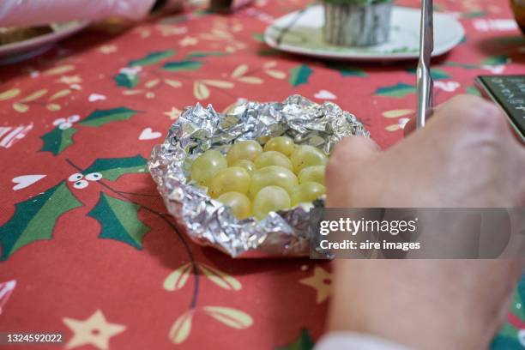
(1) What is the real-world size of the cluster of green grapes at pixel [262, 176] at its longest? Use cm. Reply in plain English.
Solution: 6.7 cm, roughly.
(2) What would a ruler say the green grape at pixel [272, 179] is, lengthwise? Use cm. Reply in plain English.
Solution: Probably 2.3 cm.
(3) Depth reading at the green grape at pixel [272, 179]? Use cm. Reply in plain English.
Solution: Maybe 37.6 cm.
(4) What would the white plate at pixel [391, 50] measure tip to tip? Use cm. Reply in plain English.
Solution: Best guess, 17.1 cm.
